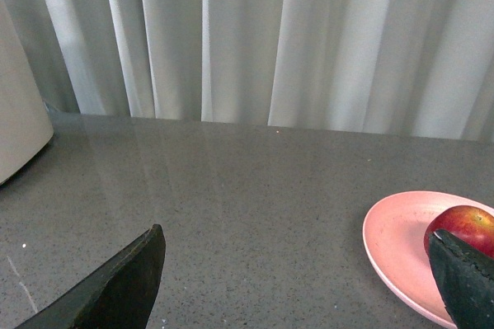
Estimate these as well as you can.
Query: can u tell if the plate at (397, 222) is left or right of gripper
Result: right
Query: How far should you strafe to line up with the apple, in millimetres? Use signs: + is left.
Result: -221
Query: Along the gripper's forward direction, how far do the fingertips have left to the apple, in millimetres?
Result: 206
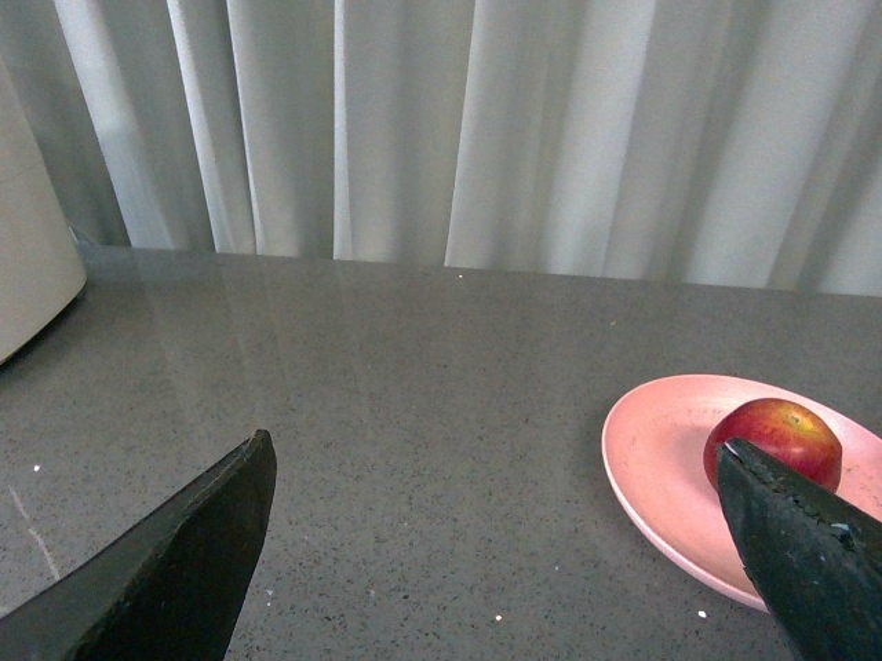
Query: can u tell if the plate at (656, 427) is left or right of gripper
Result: right
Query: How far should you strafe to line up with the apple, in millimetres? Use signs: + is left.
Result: -219
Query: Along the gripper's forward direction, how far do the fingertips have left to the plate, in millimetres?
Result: 285
